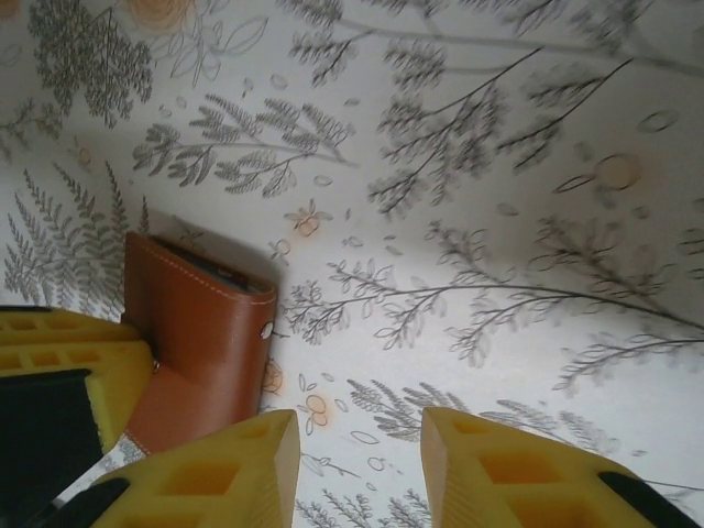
Seen from the camera, the spot at pixel (167, 314) lies at a depth of 0.172 metres.
In camera coordinates, the spot at pixel (634, 300) has a depth of 0.112 metres.
The real-world distance between the spot at pixel (675, 162) and the spot at pixel (437, 256) is approximately 0.065 metres.
Looking at the spot at pixel (675, 162) and the spot at pixel (29, 419), what sits nearer the lens is the spot at pixel (675, 162).
Relative to the camera, the spot at pixel (171, 503) sits at a depth of 0.058 metres.
As the crow flies, the spot at pixel (167, 314) to the spot at pixel (29, 419) is 0.057 metres.
The spot at pixel (496, 286) lies at a distance from the spot at pixel (634, 300) of about 0.035 metres.
